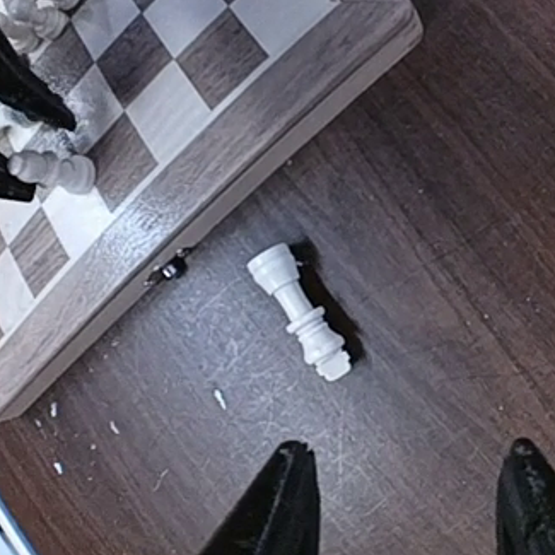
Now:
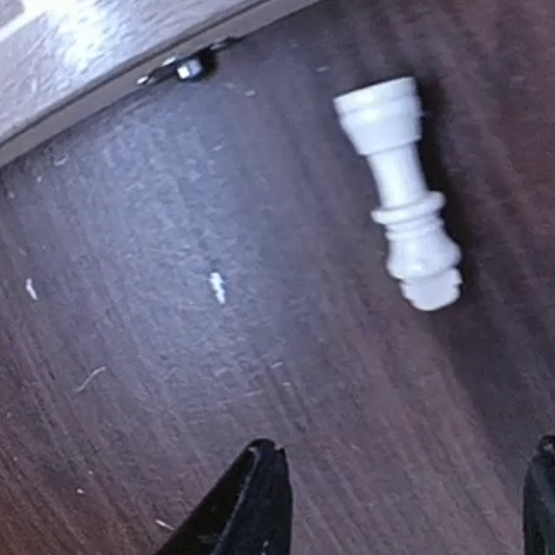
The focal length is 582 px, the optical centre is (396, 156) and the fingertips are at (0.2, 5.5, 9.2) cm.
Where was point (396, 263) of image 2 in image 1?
[306, 354]
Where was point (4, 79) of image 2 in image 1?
[67, 298]
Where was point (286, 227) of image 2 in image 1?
[248, 351]
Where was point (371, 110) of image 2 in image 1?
[264, 266]
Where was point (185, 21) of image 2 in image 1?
[153, 244]
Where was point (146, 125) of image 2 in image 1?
[157, 310]
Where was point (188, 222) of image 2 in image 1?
[194, 362]
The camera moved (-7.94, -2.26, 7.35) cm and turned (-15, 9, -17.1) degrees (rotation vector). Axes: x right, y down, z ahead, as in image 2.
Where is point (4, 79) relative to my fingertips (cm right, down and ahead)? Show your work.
Match in image 1: (67, 298)
Lens distortion: too large to triangulate
Depth by eye ≈ 12.0 cm
Right of the camera ≈ -9.7 cm
Down from the camera ≈ -1.9 cm
From the fingertips = (right, down, depth) − fingertips = (-9.7, -1.9, 12.0) − (0.2, 5.5, 9.2) = (-9.9, -7.4, 2.8) cm
Between the fingers? no
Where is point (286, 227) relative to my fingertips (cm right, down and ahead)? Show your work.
Match in image 1: (248, 351)
Lens distortion: too large to triangulate
Depth by eye ≈ 14.6 cm
Right of the camera = (x − centre x) × depth ÷ focal length = (286 − 396) × 14.6 ÷ 582 = -2.8 cm
Down from the camera = (y − centre y) × depth ÷ focal length = (227 − 156) × 14.6 ÷ 582 = 1.8 cm
From the fingertips = (right, down, depth) − fingertips = (-2.8, 1.8, 14.6) − (0.2, 5.5, 9.2) = (-3.0, -3.7, 5.4) cm
Between the fingers? no
